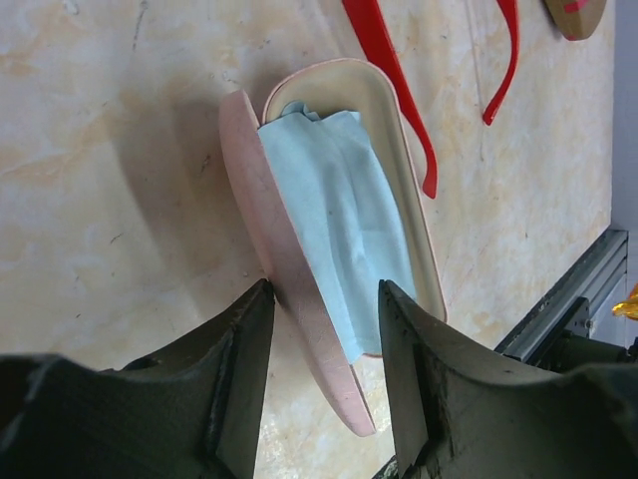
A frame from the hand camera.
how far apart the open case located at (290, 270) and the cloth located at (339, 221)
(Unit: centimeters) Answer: About 5.2 cm.
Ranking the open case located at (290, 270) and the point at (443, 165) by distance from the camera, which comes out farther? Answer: That's the point at (443, 165).
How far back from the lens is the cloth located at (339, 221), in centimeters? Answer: Roughly 18.6 cm from the viewpoint.
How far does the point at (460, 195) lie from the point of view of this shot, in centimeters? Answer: Approximately 29.9 cm.
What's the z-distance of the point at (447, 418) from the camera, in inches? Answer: Looks like 2.6 in.
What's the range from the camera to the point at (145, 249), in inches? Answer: About 6.1 in from the camera.
